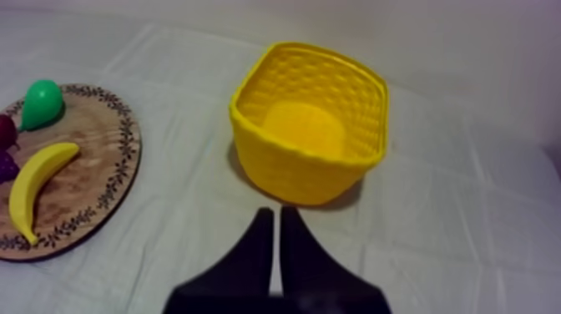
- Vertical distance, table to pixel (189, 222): 0.0 cm
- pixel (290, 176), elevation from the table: 6.4 cm
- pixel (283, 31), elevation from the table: 3.7 cm
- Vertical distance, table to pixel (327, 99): 2.6 cm
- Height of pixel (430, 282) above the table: 0.0 cm
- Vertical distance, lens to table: 33.9 cm
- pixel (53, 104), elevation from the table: 3.4 cm
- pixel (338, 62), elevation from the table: 9.4 cm
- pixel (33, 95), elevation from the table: 5.2 cm
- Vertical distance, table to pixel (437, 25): 15.3 cm
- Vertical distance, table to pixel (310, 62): 8.0 cm
